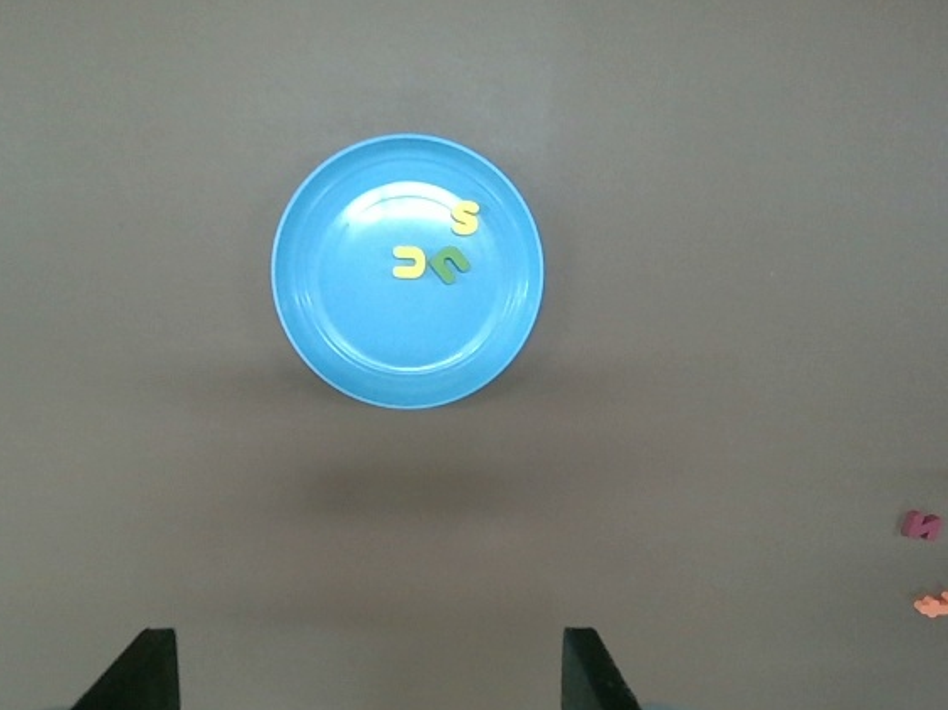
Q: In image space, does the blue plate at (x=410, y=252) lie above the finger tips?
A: yes
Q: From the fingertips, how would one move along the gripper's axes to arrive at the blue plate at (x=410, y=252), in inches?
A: 0.3 to the right, 5.5 up, 13.2 forward
